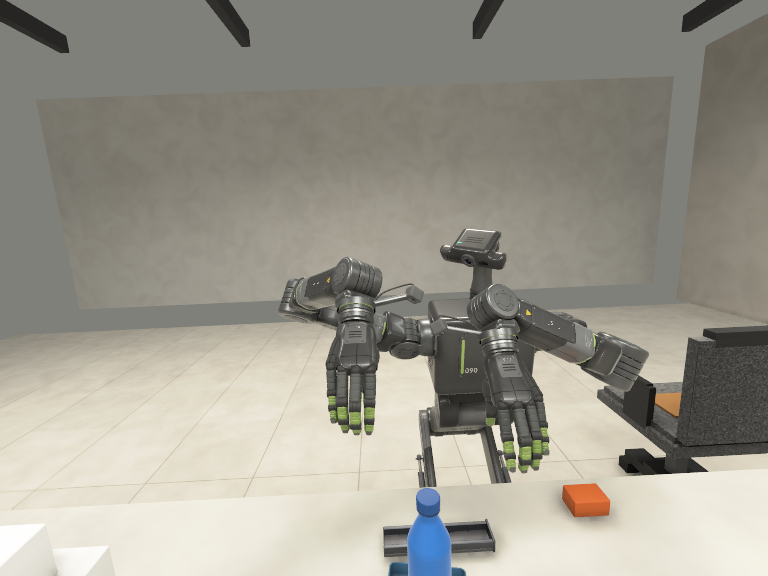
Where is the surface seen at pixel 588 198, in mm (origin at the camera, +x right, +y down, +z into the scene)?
(3645, -1595, 6416)

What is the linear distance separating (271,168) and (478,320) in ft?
20.636

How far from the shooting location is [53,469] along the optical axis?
7.127 ft

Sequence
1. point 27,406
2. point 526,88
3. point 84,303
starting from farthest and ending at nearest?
point 84,303 → point 526,88 → point 27,406

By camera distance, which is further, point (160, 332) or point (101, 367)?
point (160, 332)

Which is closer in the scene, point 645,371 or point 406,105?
point 645,371

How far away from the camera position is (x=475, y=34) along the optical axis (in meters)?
3.970

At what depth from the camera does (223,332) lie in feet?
15.731

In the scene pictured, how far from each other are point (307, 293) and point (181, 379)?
3.270 metres

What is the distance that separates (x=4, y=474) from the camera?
214.6 cm

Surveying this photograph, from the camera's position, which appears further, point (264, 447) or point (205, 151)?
point (205, 151)

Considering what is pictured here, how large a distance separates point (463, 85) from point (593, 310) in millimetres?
4149

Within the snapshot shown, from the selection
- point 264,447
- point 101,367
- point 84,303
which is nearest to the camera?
point 264,447

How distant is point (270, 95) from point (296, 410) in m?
5.377

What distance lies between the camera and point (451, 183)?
630.7 cm

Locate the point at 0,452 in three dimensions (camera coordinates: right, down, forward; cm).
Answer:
(-251.9, 108.0, 236.4)

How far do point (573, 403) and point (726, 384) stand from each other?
1.394 m

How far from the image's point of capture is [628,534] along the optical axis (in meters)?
0.747

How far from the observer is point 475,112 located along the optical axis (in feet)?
20.002

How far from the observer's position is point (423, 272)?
6594 mm

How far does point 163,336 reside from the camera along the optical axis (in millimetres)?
4731

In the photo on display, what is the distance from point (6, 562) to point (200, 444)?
2.348 meters

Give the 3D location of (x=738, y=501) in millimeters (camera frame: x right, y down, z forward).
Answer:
(806, 485, 818)
